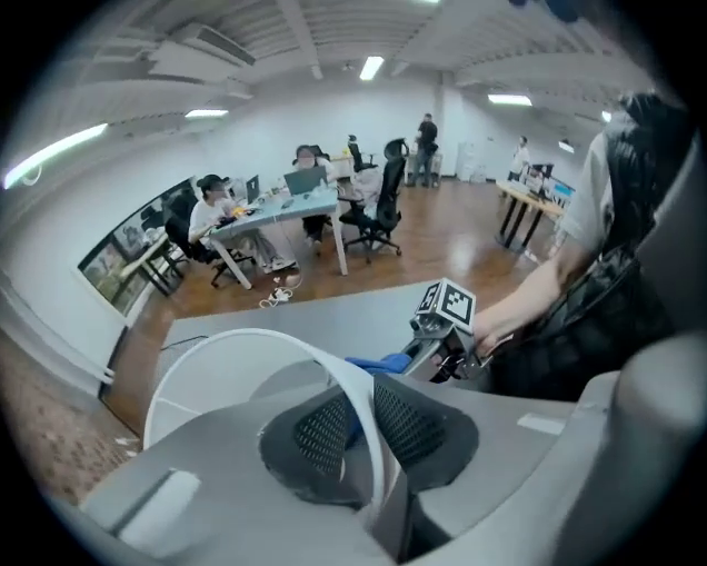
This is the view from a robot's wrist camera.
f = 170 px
| the desk at pixel (276, 210) depth estimate (m) | 1.24 |
| true distance the desk at pixel (276, 210) to the point at (349, 198) (m) | 0.63 |
| foreground pick, the point at (429, 268) vs the point at (355, 197) | point at (355, 197) |
| farther of the point at (436, 209) and the point at (511, 276) | point at (436, 209) |
